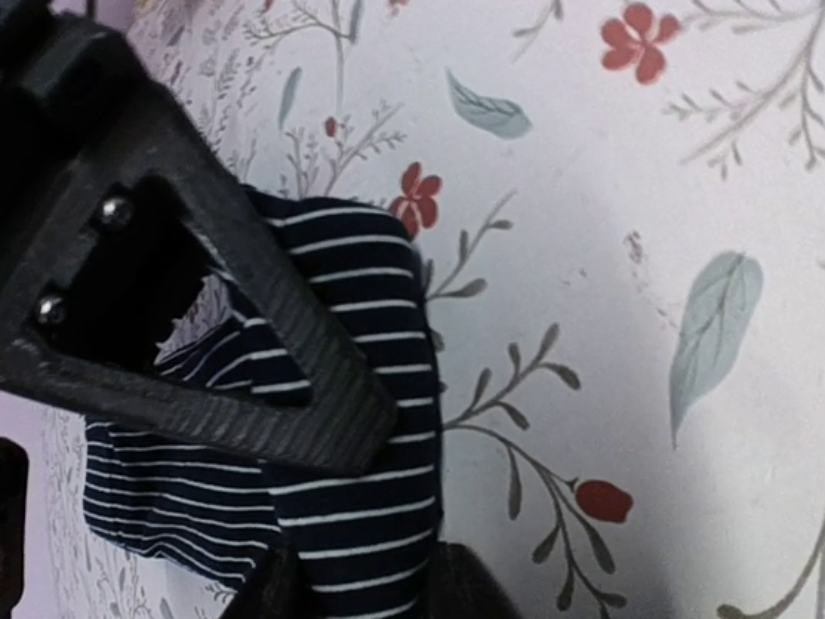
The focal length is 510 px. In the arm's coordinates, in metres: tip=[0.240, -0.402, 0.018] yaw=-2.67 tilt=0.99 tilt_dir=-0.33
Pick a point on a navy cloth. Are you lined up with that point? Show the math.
Navy cloth: at (208, 510)
Where the gripper would land if lowered vertically: (367, 564)
Error right in the image ≈ -0.086 m
Error up in the image ≈ -0.003 m
Image right, in the arm's axes = (cos(yaw), sin(yaw)) = (cos(-2.67), sin(-2.67)) = (-0.891, -0.454)
Image up, in the arm's axes = (-sin(yaw), cos(yaw)) = (0.454, -0.891)
Move = error right × image right + error up × image up = -0.086 × (-0.891, -0.454) + (-0.003) × (0.454, -0.891) = (0.075, 0.042) m
New position = tip + move = (0.240, -0.402) + (0.075, 0.042) = (0.315, -0.360) m
Length of the move = √(0.075² + 0.042²) = 0.086 m
Lined up (within 0.02 m)? 0.086 ≥ 0.02, so no
